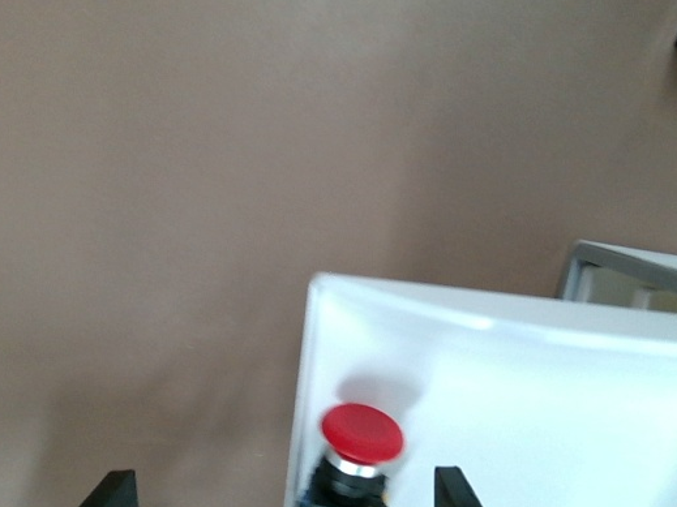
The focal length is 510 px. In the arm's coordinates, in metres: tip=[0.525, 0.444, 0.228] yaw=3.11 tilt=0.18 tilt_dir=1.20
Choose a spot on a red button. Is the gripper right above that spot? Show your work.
Red button: at (360, 432)
Spot straight below the gripper: (301, 386)
Offset right in the picture ≈ 0.025 m
Offset up in the picture ≈ -0.013 m
Picture right, in the arm's axes = (cos(yaw), sin(yaw)) = (cos(3.11), sin(3.11)) = (-1.000, 0.032)
Picture up, in the arm's axes = (-sin(yaw), cos(yaw)) = (-0.032, -1.000)
Move = offset right · picture right + offset up · picture up = 0.025 · (-1.000, 0.032) + (-0.013) · (-0.032, -1.000) = (-0.025, 0.014) m
Target = tip + move = (0.525, 0.444) + (-0.025, 0.014) = (0.500, 0.458) m
Length of the move = √((-0.025)² + 0.014²) = 0.029 m
Lined up (within 0.02 m)? 0.029 ≥ 0.02, so no
